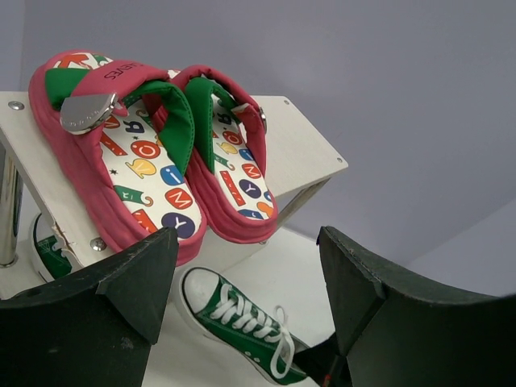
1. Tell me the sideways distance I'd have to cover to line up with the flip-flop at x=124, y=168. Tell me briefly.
It's 10.1 cm left.
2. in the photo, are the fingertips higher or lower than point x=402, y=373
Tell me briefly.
In the photo, the fingertips appear higher than point x=402, y=373.
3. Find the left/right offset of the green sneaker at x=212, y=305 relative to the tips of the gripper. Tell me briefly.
Approximately 5.8 cm left.
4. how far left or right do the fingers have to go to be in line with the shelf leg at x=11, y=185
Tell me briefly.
My estimate is 25.8 cm left.
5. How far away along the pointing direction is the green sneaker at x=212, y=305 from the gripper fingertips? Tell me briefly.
Still 7.1 cm.
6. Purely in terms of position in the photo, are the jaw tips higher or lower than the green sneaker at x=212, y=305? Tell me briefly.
In the photo, the jaw tips appear higher than the green sneaker at x=212, y=305.
